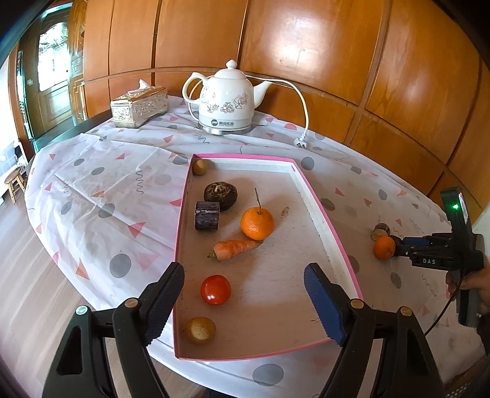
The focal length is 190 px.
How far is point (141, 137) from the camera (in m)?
0.405
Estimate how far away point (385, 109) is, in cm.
36.2
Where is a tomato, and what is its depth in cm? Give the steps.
Position in the image: (215, 288)
Endpoints: (200, 290), (231, 290)
Span in the image = 231 - 200 = 31 px
Actual span ~ 2.8 cm
Depth = focal length * actual span / span in the image = 190 * 2.8 / 31 = 17.2 cm
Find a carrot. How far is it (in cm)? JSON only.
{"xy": [228, 249], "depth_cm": 19.7}
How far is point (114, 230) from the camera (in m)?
0.211
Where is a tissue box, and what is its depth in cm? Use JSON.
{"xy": [143, 104], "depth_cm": 43.4}
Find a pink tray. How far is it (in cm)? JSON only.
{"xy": [269, 315], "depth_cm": 16.9}
